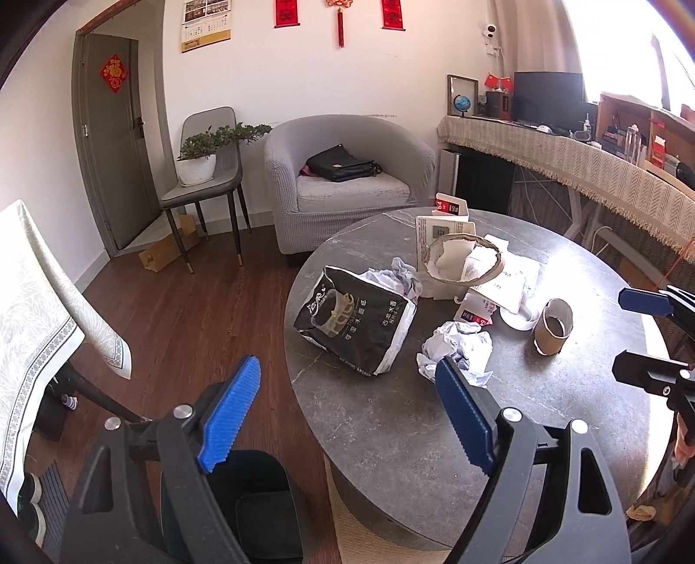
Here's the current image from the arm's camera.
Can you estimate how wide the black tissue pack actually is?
7.3 cm.
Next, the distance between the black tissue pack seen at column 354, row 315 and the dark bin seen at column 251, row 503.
60.4 cm.
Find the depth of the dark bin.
44.5 cm.
